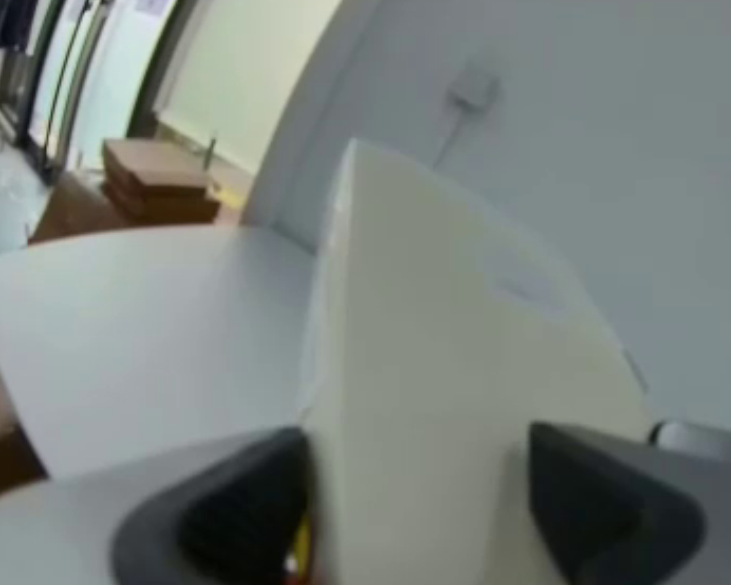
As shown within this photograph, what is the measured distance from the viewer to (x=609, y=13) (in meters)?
0.40

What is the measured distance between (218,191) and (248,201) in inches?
3.73

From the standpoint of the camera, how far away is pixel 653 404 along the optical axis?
0.60 meters

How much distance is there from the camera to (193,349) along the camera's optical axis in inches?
14.52

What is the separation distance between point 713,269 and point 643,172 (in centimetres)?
29.8

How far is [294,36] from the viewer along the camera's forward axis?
0.93 meters

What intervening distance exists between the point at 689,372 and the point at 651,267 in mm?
325

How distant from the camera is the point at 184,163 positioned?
715 millimetres

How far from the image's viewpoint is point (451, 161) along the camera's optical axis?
615 millimetres

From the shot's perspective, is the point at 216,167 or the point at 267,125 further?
the point at 216,167

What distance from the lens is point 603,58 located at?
0.44 meters

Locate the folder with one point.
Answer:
(438, 429)

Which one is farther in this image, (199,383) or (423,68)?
(423,68)

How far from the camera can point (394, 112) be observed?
62.1 cm

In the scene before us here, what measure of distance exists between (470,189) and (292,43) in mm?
882

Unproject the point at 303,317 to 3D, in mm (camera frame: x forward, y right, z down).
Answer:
(528, -103, 42)

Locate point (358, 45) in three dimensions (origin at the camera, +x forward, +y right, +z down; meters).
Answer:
(0.597, -0.033, -0.546)

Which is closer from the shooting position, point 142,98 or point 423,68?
point 423,68
